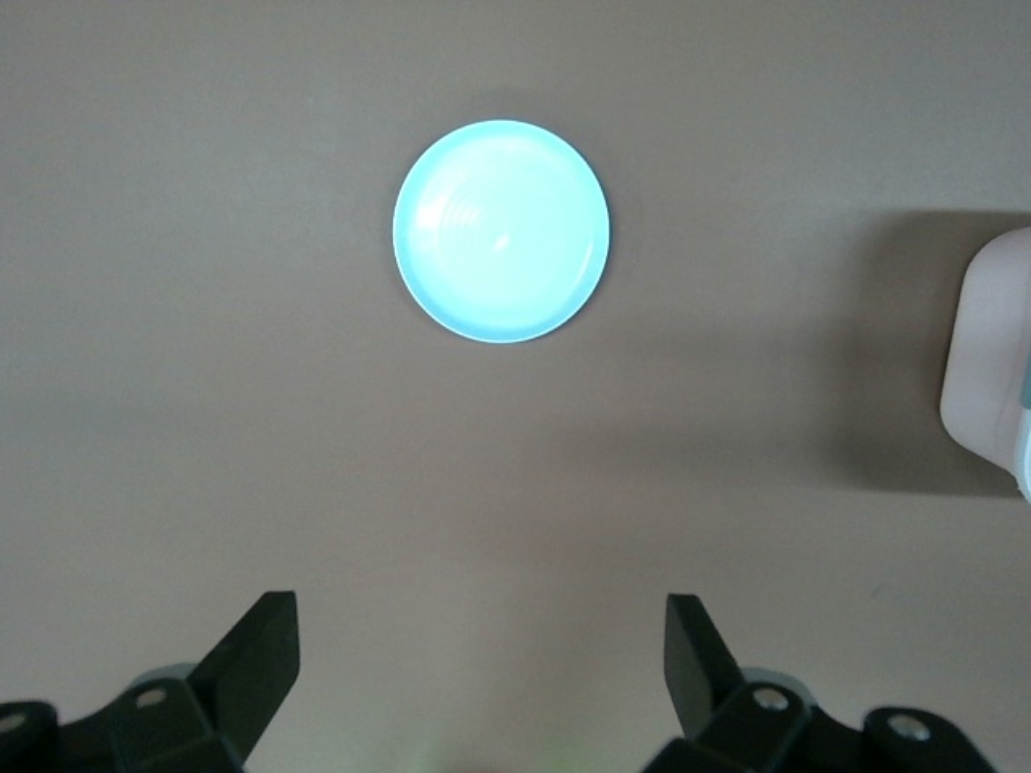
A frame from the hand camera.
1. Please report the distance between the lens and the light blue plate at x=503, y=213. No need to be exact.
21 in.
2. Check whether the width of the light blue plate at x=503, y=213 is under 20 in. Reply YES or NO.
YES.
